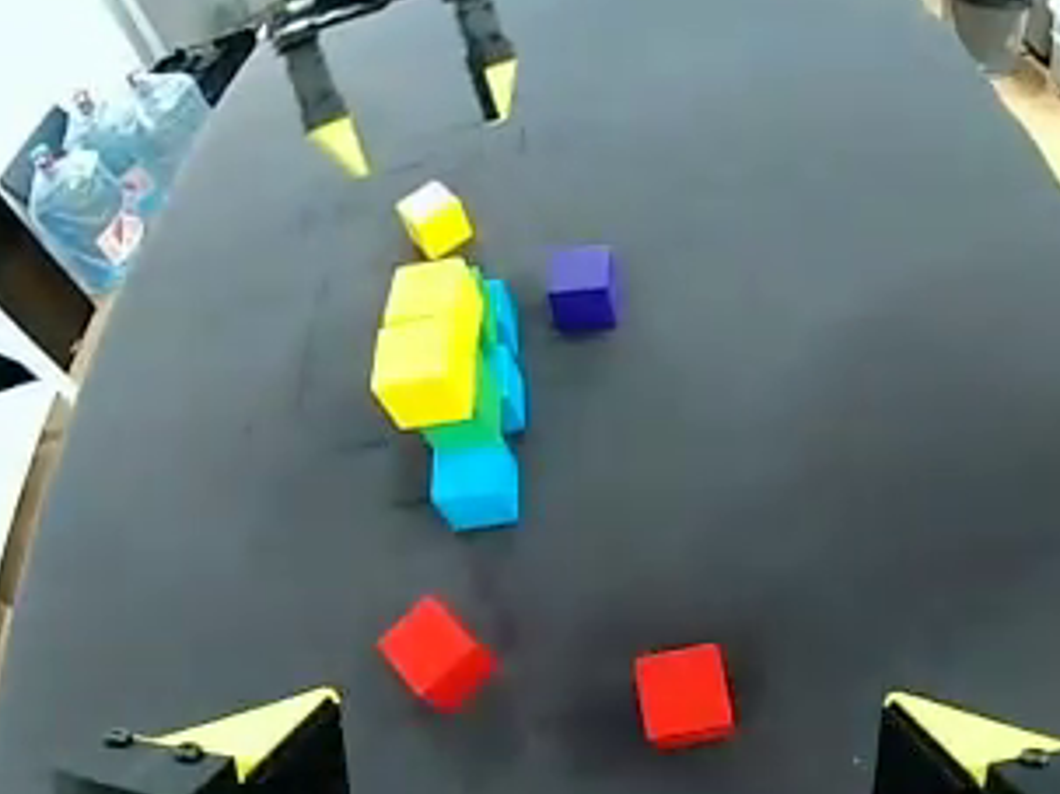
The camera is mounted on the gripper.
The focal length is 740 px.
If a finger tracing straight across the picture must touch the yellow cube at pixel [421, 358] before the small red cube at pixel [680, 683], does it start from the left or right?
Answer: Left
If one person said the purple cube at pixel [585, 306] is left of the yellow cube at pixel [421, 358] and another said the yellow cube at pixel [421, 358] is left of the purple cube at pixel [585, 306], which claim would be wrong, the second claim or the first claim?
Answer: The first claim
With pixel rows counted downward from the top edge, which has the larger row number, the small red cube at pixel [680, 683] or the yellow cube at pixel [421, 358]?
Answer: The small red cube
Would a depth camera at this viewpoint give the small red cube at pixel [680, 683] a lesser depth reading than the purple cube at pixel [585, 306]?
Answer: Yes
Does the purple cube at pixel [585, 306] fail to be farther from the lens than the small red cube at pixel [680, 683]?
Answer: No
